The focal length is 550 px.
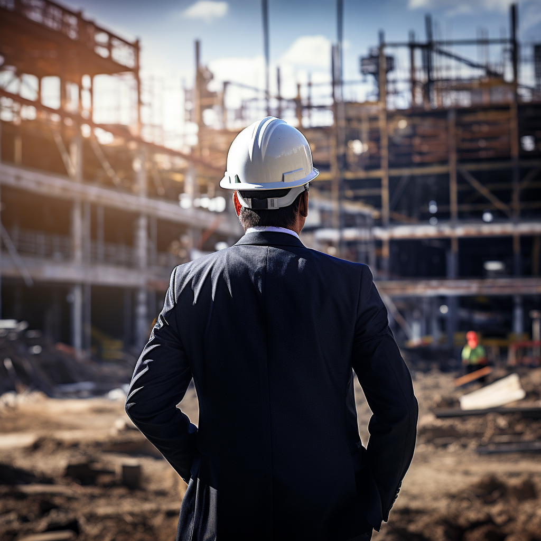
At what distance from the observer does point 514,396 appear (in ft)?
35.2

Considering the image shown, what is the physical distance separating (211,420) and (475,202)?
119 feet

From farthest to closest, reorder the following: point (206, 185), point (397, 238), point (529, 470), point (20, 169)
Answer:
point (206, 185), point (397, 238), point (20, 169), point (529, 470)

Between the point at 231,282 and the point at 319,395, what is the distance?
0.43 metres

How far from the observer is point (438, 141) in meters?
29.6

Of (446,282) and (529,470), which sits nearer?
(529,470)

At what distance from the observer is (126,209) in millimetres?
26953

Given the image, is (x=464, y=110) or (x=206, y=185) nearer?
(x=464, y=110)

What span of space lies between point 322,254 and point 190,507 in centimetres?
91

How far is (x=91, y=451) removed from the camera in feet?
29.1

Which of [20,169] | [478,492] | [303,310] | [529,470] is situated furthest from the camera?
[20,169]

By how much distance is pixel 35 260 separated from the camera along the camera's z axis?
22031mm

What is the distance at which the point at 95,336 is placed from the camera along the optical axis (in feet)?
93.2

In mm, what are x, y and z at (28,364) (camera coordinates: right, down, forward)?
(-6784, 2647, 15383)

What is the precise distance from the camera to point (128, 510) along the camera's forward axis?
6.14 meters

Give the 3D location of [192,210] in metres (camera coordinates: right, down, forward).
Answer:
(-4.29, -3.28, 29.97)

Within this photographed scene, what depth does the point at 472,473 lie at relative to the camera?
7.76 m

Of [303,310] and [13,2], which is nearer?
[303,310]

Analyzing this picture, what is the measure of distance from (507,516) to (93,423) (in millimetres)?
8630

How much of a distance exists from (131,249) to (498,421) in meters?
24.9

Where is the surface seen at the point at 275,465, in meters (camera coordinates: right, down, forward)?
(0.01, 0.57, 1.60)

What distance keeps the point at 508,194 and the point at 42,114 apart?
1097 inches

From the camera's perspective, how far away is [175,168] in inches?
1257
